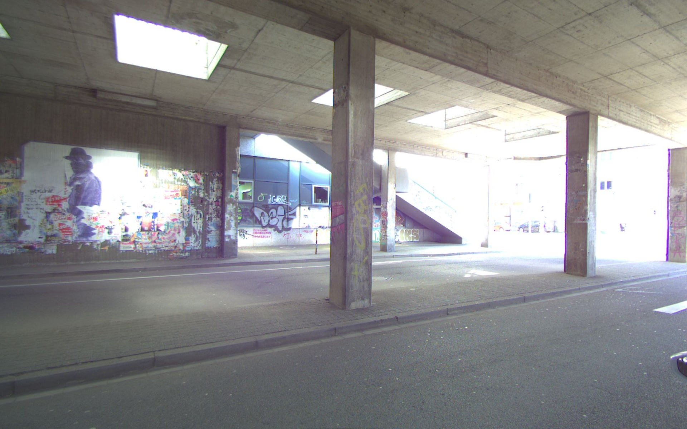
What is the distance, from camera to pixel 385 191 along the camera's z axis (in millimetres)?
15881

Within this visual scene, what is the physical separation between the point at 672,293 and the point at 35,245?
1557 centimetres

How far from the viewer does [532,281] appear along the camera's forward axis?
25.2 ft

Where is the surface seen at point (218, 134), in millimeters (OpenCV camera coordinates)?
(-4455, -2761, 12284)

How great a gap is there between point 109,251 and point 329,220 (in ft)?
28.3

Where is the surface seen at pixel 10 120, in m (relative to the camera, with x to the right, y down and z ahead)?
(-9.03, -2.49, 9.46)

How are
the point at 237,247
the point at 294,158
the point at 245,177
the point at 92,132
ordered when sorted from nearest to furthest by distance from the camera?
the point at 92,132
the point at 237,247
the point at 245,177
the point at 294,158

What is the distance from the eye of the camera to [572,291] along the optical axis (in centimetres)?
723

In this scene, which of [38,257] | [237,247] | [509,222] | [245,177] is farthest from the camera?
[509,222]

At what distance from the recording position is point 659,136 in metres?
11.5

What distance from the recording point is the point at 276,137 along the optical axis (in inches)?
666

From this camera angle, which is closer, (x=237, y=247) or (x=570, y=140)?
(x=570, y=140)

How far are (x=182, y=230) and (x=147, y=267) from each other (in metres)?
1.93

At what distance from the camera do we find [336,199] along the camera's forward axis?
5.38 meters

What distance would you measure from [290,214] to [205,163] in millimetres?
5990

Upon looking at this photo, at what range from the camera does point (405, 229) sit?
70.0 feet

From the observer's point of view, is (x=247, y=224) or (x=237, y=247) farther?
(x=247, y=224)

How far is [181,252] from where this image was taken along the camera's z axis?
11720mm

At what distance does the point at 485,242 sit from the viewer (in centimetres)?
1968

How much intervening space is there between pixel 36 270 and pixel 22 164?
2969 mm

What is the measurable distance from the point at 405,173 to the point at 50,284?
1744cm

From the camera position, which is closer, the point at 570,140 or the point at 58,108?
the point at 570,140

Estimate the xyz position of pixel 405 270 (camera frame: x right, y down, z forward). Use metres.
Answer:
(1.66, 1.44, 9.80)
